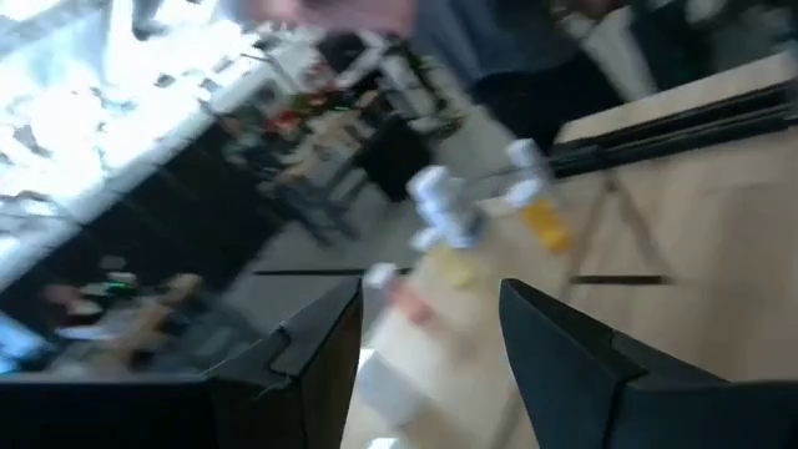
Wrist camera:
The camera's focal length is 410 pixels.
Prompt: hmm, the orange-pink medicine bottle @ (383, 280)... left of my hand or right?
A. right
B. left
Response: B

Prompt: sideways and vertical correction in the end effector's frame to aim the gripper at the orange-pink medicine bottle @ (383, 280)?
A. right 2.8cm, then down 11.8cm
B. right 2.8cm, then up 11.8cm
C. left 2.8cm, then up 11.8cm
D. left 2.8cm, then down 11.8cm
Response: D

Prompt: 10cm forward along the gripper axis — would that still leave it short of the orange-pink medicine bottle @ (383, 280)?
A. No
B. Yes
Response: B

